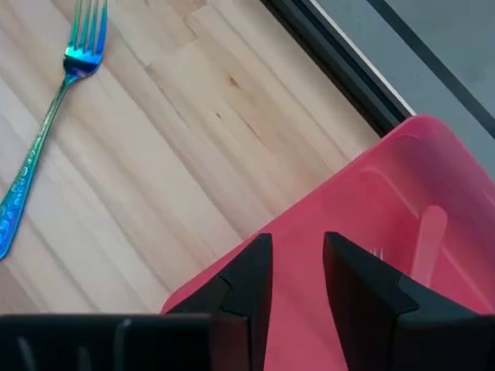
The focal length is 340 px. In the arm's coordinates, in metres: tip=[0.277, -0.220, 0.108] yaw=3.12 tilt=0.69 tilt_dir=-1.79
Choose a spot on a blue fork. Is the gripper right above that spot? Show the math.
Blue fork: at (83, 56)
Where the gripper would land: (257, 269)
Gap right in the picture ~ -0.123 m
Gap up in the picture ~ 0.136 m
Picture right, in the arm's axes = (cos(yaw), sin(yaw)) = (cos(3.12), sin(3.12)) = (-1.000, 0.022)
Picture up, in the arm's axes = (-sin(yaw), cos(yaw)) = (-0.022, -1.000)
Move = gap right * picture right + gap up * picture up = -0.123 * (-1.000, 0.022) + 0.136 * (-0.022, -1.000) = (0.120, -0.139) m
New position = tip + move = (0.277, -0.220) + (0.120, -0.139) = (0.397, -0.359) m
Length of the move = sqrt(0.120**2 + (-0.139)**2) = 0.184 m
Lined up (within 0.02 m)? 0.184 >= 0.02, so no
